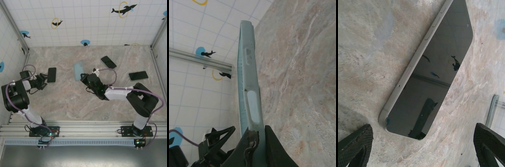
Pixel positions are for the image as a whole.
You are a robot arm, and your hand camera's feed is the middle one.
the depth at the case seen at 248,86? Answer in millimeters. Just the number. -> 89
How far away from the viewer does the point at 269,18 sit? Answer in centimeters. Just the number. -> 43.5
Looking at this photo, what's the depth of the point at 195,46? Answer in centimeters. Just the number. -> 63.9
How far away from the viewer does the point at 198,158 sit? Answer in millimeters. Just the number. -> 544
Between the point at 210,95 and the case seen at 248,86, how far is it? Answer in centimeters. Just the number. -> 62.1
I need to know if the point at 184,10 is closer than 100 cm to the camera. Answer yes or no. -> Yes
